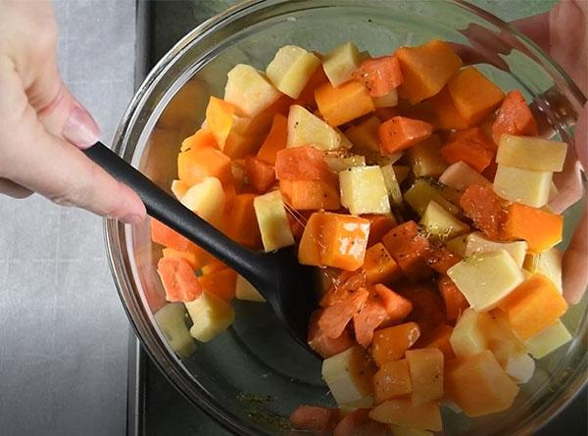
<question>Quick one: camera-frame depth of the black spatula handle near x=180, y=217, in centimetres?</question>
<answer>53.8 cm or so.</answer>
